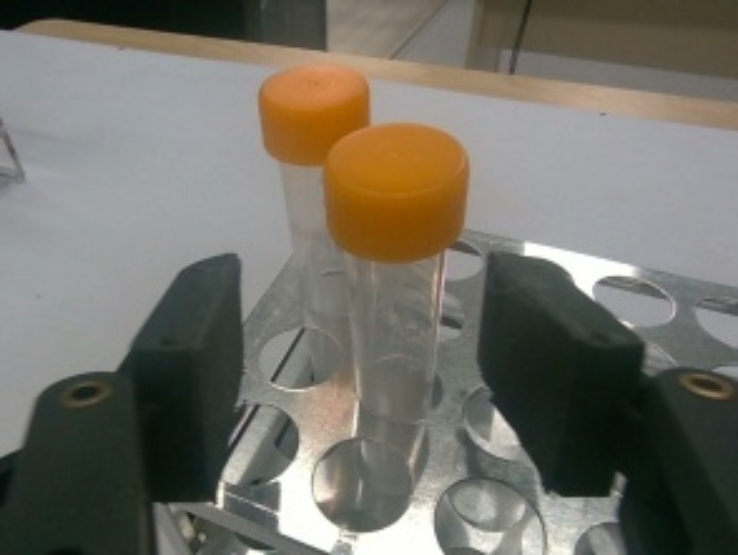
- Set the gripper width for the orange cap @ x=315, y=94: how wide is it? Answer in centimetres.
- 1.9 centimetres
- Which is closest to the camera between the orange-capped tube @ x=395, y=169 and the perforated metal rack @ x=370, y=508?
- the orange-capped tube
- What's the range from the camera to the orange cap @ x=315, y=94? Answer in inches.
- 3.8 inches
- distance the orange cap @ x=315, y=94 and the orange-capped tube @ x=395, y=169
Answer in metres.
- 0.032 metres
